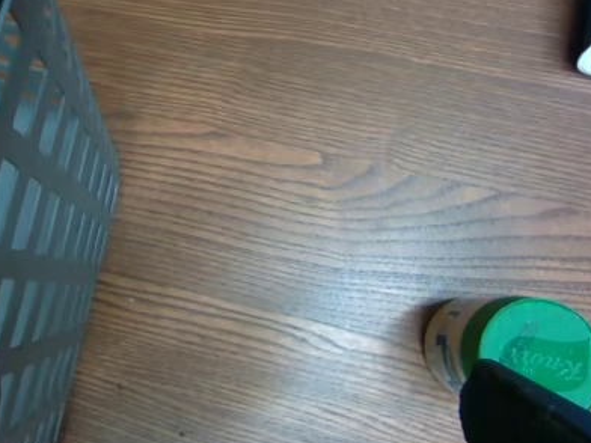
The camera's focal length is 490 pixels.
[INFO] measured depth of the point at (115, 3): 376 millimetres.
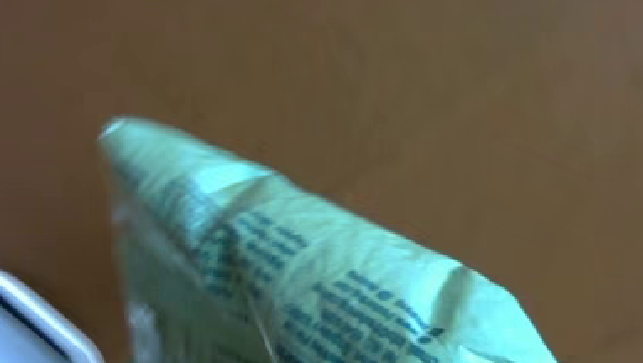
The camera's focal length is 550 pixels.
[INFO] measured depth of the point at (101, 192): 293 millimetres.
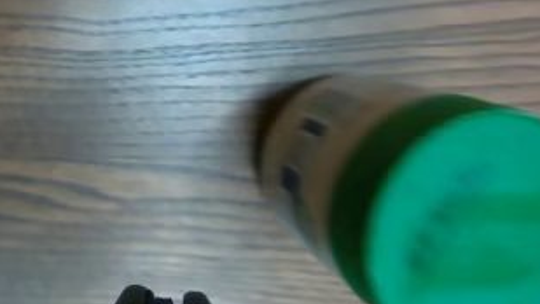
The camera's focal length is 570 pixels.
[INFO] measured depth of the point at (460, 287): 159 millimetres.
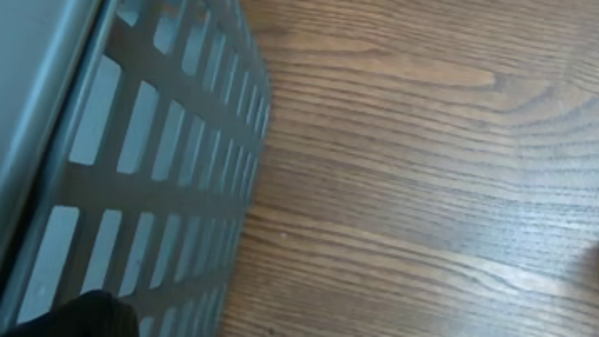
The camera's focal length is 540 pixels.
[INFO] measured depth of the point at (142, 105): 164 millimetres.
